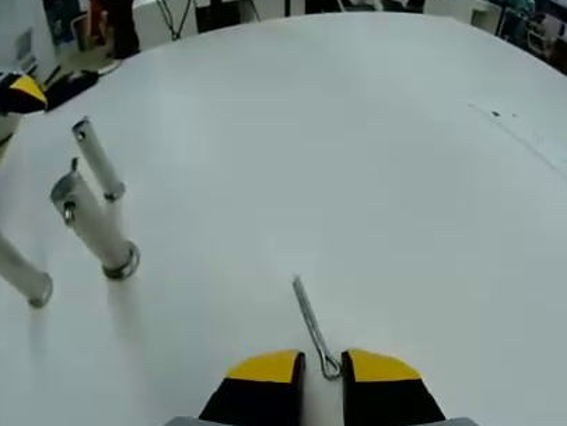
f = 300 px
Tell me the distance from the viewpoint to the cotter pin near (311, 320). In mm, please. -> 133mm
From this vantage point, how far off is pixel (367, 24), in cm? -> 50.5cm
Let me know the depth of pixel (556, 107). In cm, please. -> 30.2cm
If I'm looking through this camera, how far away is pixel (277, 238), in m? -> 0.166m
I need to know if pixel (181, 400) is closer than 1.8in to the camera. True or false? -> False
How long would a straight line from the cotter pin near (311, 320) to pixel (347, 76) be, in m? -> 0.279m
